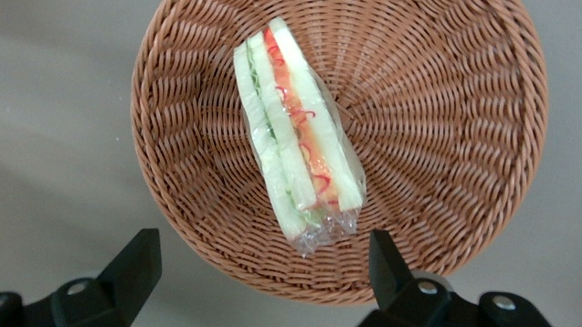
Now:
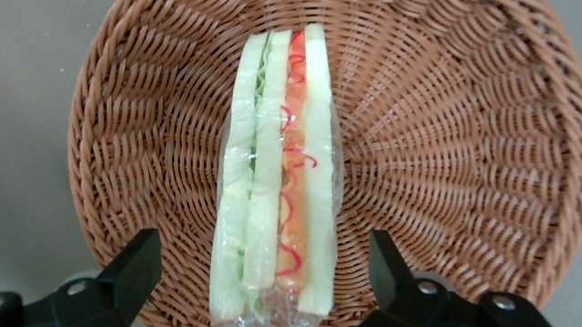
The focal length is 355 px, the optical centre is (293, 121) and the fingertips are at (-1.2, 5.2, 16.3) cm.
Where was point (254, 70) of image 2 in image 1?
[247, 72]
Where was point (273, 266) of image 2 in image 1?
[311, 189]
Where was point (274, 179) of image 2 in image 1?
[289, 136]
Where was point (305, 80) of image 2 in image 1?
[284, 62]
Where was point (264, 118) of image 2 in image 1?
[267, 100]
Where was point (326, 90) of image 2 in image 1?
[302, 61]
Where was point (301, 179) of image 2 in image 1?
[308, 128]
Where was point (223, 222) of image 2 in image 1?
[269, 178]
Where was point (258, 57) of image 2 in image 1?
[245, 61]
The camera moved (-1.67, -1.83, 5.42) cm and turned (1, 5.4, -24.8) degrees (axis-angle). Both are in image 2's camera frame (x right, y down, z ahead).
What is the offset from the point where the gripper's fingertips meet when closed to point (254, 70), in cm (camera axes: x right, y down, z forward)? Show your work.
In image 1: (247, 72)
Lens distortion: small
With the camera's turn undone = (247, 72) rotated by (-1, -5.4, 24.8) degrees = (238, 55)
Disparity in x = 238 - 254 = -16 px
Pixels from centre = 238 - 293 = -55 px
Depth = (focal length · move right - pixels from centre · move ahead) / disparity = (355 · (-1.67) - (-55) · 5.42) / (-16) = (-592.85 - (-298.1)) / (-16) = -294.75 / (-16) = 18.4 cm
Right of the camera = (x - centre x) · depth / focal length = (254 - 293) · 18.4 / 355 = -2.0 cm
Down from the camera = (y - centre y) · depth / focal length = (70 - 121) · 18.4 / 355 = -2.6 cm
Offset = (right, down, depth) - fingertips = (-2.0, -2.6, 18.4) - (-1.2, 5.2, 16.3) = (-0.8, -7.8, 2.1) cm
Would the fingertips close on that exact spot? no
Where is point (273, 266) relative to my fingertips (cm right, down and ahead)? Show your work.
In image 1: (311, 189)
Lens distortion: small
With the camera's turn undone = (311, 189) rotated by (-1, -5.4, 24.8) degrees = (247, 190)
Disparity in y = 190 - 266 = -76 px
Pixels from centre = 190 - 121 = 69 px
Depth = (focal length · move down - pixels from centre · move ahead) / disparity = (355 · (-1.83) - 69 · 5.42) / (-76) = (-649.65 - 373.98) / (-76) = -1023.63 / (-76) = 13.5 cm
Right of the camera = (x - centre x) · depth / focal length = (273 - 293) · 13.5 / 355 = -0.8 cm
Down from the camera = (y - centre y) · depth / focal length = (266 - 121) · 13.5 / 355 = 5.5 cm
Offset = (right, down, depth) - fingertips = (-0.8, 5.5, 13.5) - (-1.2, 5.2, 16.3) = (0.4, 0.3, -2.8) cm
Would the fingertips close on that exact spot? maybe
